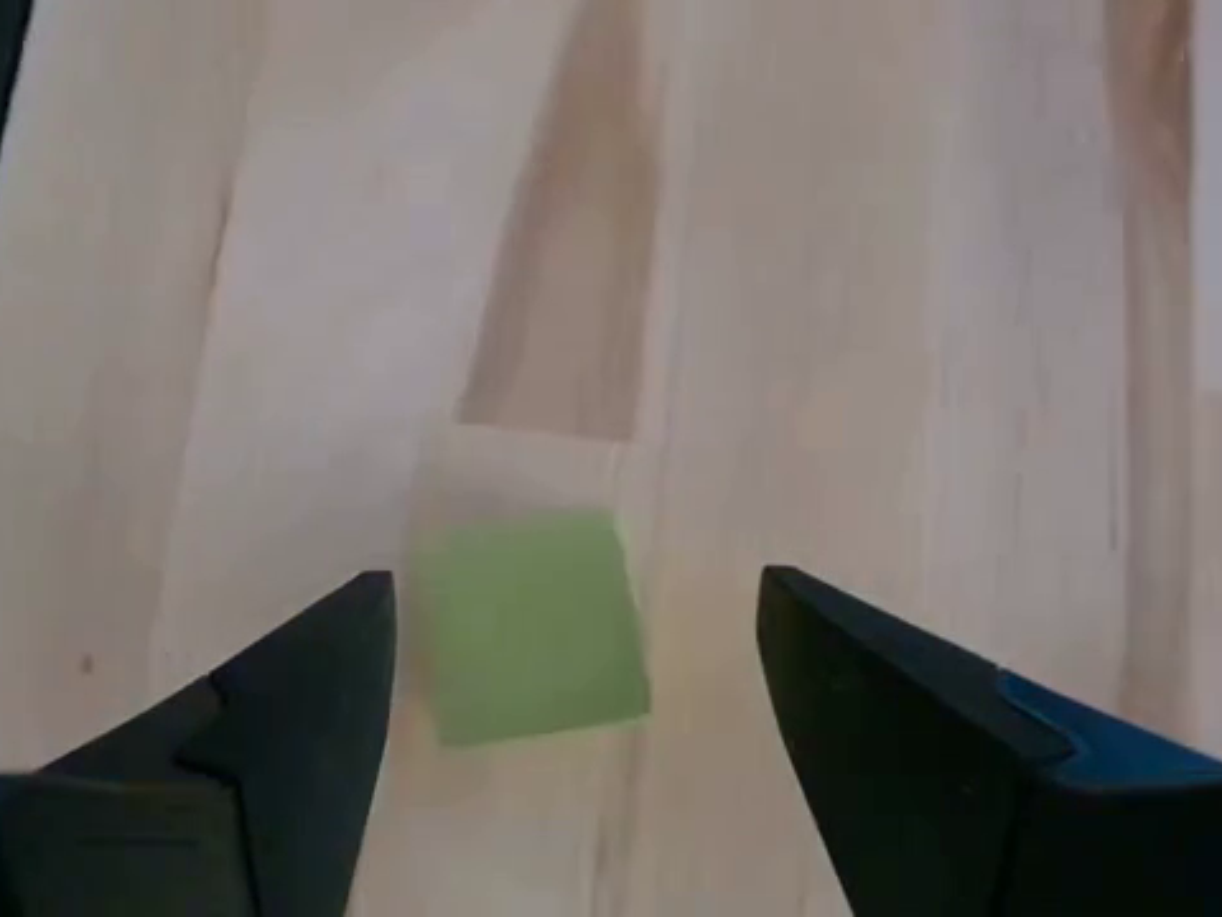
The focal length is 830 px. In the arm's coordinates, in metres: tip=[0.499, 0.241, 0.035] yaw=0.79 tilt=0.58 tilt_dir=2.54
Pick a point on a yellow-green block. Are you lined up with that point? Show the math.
Yellow-green block: at (523, 582)
Going straight down, the gripper lands at: (591, 608)
Error right in the image ≈ -0.011 m
Error up in the image ≈ 0.004 m
Image right, in the arm's axes = (cos(yaw), sin(yaw)) = (cos(0.79), sin(0.79)) = (0.704, 0.710)
Image up, in the arm's axes = (-sin(yaw), cos(yaw)) = (-0.710, 0.704)
Move = error right × image right + error up × image up = -0.011 × (0.704, 0.710) + 0.004 × (-0.710, 0.704) = (-0.011, -0.005) m
Goal = tip + move = (0.499, 0.241) + (-0.011, -0.005) = (0.488, 0.236) m
Distance to move = √((-0.011)² + (-0.005)²) = 0.012 m
Lined up (within 0.02 m)? 0.012 < 0.02, so yes
